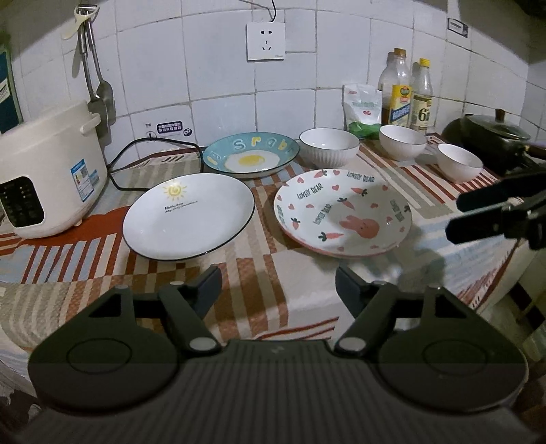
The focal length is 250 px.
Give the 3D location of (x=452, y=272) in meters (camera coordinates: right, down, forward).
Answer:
(0.277, 0.096, 0.321)

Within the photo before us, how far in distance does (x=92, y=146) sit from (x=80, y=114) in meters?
0.072

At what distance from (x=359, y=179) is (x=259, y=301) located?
0.877 feet

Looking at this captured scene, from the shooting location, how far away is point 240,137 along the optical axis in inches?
22.94

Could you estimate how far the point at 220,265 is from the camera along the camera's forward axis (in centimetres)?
31.2

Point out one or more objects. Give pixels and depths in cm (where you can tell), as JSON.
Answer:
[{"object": "small bowl", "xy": [459, 162]}, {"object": "sun", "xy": [189, 220], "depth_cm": 38.0}, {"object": "large white bowl", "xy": [329, 147]}, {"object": "bag", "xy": [362, 109], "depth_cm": 60.3}, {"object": "fried egg", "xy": [251, 155], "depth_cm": 54.6}, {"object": "carrot-and-rabbit plate", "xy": [343, 217], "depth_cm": 37.2}]

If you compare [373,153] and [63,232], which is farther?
[373,153]

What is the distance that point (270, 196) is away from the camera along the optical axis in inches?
16.86

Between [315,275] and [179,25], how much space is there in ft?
1.808

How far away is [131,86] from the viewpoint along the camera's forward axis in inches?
18.11

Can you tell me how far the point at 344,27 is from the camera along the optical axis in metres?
0.487

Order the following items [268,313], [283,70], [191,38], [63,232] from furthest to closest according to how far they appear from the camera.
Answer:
[283,70] > [191,38] > [63,232] > [268,313]

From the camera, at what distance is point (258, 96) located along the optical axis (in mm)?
558

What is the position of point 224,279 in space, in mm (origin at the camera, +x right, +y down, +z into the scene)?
(-62, 82, 294)

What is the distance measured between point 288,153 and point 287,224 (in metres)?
0.228

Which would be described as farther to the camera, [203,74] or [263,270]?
[203,74]

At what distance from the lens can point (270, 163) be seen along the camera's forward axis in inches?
20.33

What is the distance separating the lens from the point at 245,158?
0.534 meters
